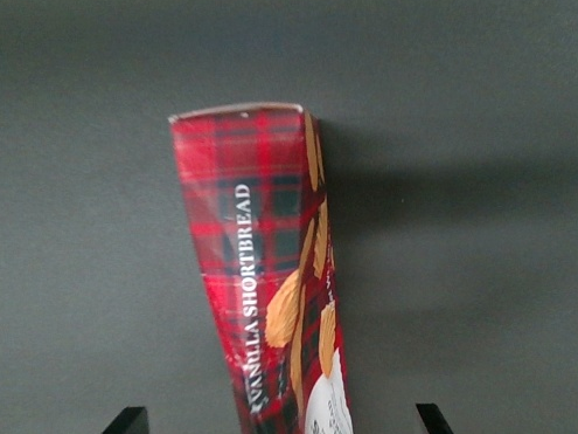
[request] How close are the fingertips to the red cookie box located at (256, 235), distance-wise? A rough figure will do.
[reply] 3 in.
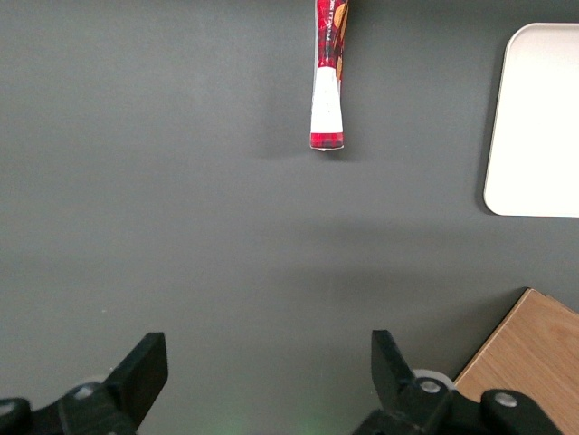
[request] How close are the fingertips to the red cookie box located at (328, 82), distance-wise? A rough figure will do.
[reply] 13 in.
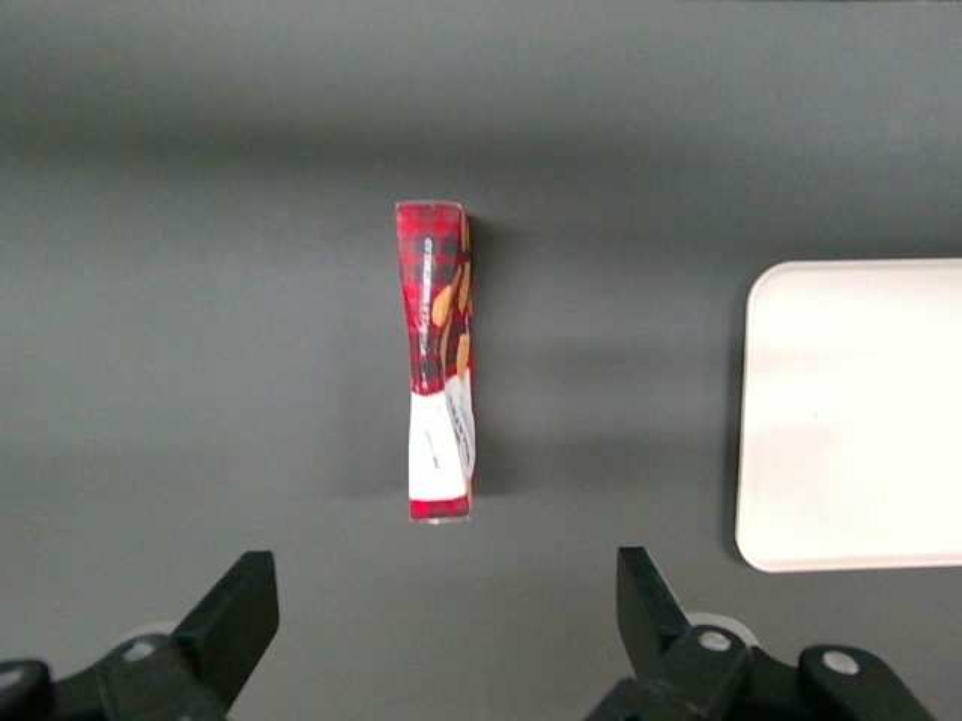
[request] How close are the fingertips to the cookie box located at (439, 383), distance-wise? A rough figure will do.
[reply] 9 in.
